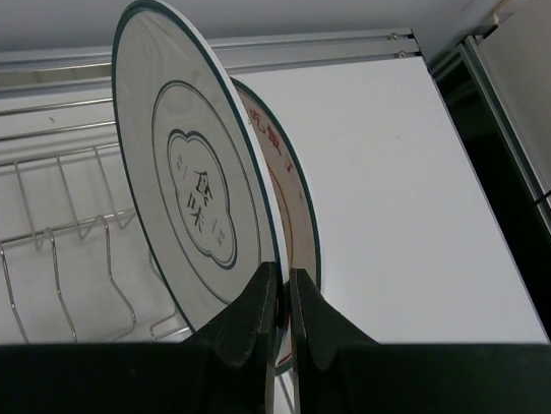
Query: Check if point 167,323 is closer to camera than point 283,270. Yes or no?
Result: No
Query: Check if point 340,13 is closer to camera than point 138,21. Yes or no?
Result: No
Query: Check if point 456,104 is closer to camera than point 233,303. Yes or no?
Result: No
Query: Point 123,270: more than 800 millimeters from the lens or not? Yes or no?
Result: No
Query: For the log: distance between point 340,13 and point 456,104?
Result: 364 millimeters
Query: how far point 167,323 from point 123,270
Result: 60 millimeters
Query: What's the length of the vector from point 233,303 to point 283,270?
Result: 30 millimeters
